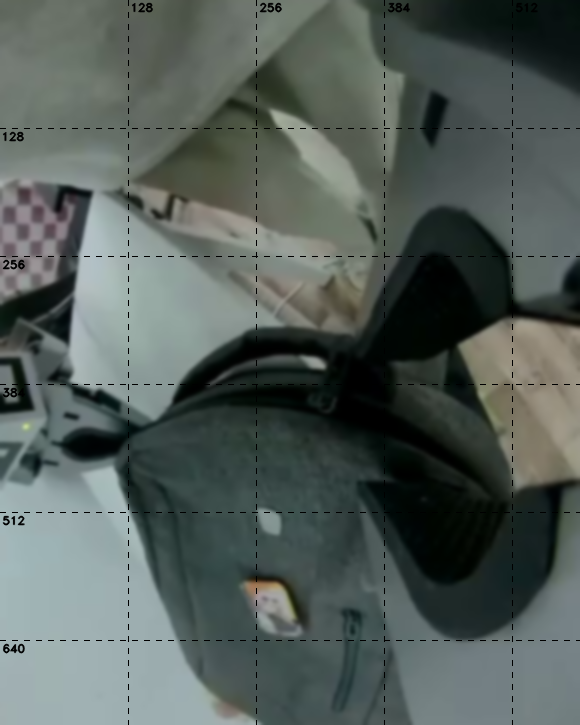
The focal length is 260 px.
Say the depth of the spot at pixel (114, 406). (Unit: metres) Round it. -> 0.20 m or so.
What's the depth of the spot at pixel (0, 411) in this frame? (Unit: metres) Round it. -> The depth is 0.09 m.
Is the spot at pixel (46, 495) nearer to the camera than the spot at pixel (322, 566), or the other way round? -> The spot at pixel (322, 566) is the nearer one.
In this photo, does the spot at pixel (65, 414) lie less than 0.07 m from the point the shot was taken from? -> no
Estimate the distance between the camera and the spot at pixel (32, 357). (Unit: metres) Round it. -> It's 0.14 m away.
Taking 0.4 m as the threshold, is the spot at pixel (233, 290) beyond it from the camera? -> no
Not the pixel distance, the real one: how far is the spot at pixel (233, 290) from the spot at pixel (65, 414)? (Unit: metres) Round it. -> Around 0.16 m.
